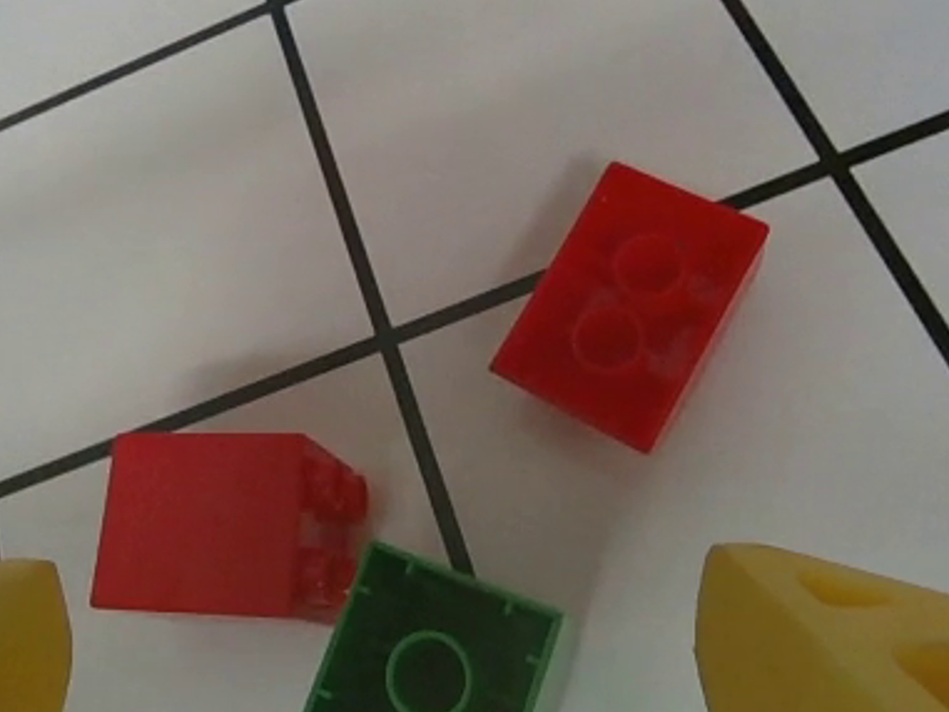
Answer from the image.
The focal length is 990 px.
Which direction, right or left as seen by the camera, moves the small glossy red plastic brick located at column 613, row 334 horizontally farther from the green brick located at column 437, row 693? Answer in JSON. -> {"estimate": "right"}
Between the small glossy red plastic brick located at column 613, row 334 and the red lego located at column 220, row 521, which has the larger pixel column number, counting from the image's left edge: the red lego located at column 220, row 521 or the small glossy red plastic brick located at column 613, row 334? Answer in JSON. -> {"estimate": "the small glossy red plastic brick"}
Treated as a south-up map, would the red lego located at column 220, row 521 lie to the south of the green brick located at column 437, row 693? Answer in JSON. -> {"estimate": "yes"}
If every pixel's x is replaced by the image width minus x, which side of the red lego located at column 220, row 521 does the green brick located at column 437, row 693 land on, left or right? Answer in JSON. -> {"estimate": "left"}
